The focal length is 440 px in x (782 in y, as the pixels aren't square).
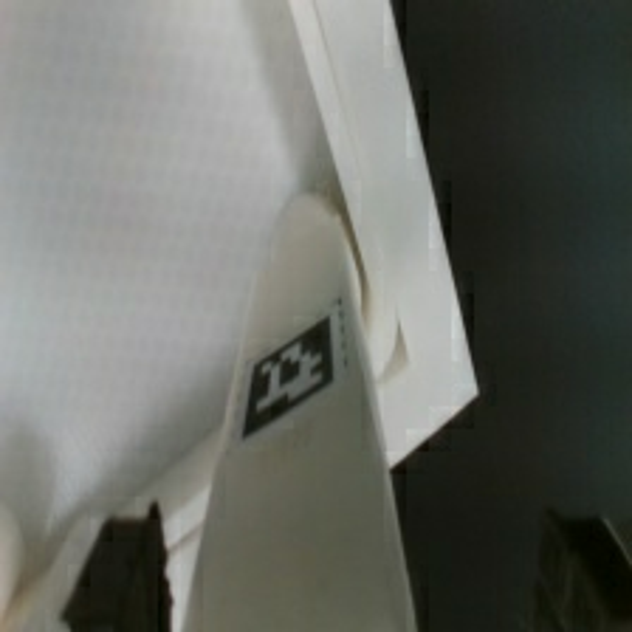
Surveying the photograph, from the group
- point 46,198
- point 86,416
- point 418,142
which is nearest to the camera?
point 418,142

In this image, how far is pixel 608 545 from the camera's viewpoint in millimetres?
75

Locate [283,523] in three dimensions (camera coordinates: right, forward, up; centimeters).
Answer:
(-0.6, 7.6, -2.0)

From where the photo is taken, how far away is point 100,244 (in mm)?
176

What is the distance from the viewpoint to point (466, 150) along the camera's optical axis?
176 millimetres

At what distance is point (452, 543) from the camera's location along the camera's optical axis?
217mm

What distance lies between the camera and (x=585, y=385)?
0.201 metres

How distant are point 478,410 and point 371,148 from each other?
0.096 m

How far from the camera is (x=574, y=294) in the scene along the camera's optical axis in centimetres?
19.1

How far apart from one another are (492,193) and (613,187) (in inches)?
1.97

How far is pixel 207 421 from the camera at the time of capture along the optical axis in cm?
19.5

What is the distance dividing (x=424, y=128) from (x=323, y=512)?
12.2cm

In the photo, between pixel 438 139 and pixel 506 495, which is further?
pixel 506 495

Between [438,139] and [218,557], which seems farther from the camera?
[438,139]

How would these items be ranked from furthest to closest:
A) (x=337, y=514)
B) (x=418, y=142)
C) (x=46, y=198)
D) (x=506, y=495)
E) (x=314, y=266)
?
(x=506, y=495), (x=46, y=198), (x=418, y=142), (x=314, y=266), (x=337, y=514)

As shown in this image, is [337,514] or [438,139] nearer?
[337,514]

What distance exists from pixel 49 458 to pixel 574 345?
0.231m

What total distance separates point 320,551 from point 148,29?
0.134 metres

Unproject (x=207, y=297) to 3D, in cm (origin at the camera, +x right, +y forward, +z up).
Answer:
(-4.7, 18.3, 0.3)

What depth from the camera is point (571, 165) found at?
17.9cm

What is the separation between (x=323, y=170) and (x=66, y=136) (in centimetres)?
9.6

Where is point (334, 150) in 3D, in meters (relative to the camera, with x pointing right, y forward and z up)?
(0.005, 0.145, 0.029)

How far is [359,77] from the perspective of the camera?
13.9cm
